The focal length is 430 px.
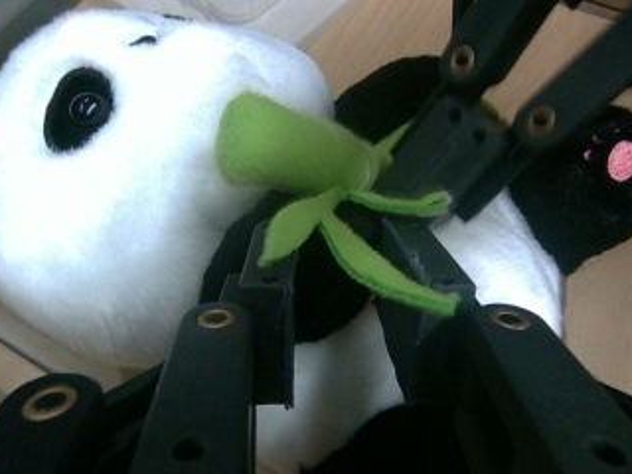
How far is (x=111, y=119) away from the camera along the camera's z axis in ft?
0.308

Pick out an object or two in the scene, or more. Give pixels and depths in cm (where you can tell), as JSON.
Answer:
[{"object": "green bamboo stalk", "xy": [285, 149], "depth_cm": 8.3}, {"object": "green felt bamboo leaves", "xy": [364, 245]}]

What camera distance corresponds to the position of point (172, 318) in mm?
92

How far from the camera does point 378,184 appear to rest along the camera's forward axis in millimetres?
95

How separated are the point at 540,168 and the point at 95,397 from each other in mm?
121

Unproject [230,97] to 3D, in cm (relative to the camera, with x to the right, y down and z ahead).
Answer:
(-2.0, -3.3, 10.0)

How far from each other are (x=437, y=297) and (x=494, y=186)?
0.043 m

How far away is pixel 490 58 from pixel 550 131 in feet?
0.066

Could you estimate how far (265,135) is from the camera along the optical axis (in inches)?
3.14

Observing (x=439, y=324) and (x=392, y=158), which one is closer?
(x=439, y=324)

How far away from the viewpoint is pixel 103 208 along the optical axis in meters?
0.088

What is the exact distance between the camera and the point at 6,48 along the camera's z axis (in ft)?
0.431

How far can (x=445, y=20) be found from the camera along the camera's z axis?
0.970 ft

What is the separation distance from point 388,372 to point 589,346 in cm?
16.5

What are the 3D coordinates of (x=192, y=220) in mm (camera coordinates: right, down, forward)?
(-26, -4, 90)

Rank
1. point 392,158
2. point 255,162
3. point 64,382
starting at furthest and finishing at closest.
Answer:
point 392,158
point 255,162
point 64,382

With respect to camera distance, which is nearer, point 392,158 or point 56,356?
point 392,158

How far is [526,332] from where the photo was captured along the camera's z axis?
66 millimetres
